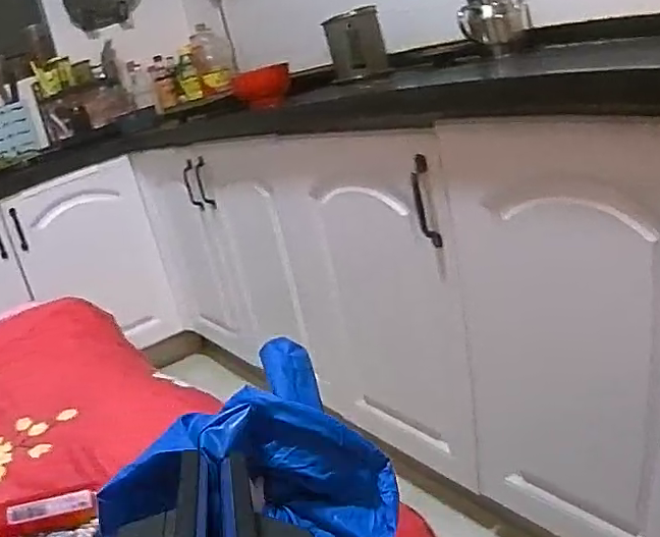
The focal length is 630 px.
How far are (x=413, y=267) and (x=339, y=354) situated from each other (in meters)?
0.35

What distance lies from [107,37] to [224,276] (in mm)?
1256

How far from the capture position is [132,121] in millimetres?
1949

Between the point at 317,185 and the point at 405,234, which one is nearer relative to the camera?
the point at 405,234

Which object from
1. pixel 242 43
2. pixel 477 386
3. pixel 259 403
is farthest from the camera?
pixel 242 43

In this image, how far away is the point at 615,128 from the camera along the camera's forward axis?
0.56m

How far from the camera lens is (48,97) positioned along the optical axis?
2039 mm

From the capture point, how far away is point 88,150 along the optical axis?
1704 mm

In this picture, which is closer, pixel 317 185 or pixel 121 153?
pixel 317 185

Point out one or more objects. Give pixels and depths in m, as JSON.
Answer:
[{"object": "blue glove", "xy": [299, 464], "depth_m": 0.132}]

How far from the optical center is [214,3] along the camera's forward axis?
2.13m

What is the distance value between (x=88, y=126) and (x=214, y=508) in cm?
221.8

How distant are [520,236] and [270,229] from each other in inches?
24.97

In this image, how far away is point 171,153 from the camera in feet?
4.99

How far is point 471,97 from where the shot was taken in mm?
689

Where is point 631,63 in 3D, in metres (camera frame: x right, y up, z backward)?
(0.302, 0.200, -0.539)

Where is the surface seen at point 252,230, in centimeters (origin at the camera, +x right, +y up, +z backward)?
(-16.5, 8.1, -132.4)

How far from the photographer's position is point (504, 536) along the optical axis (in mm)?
971
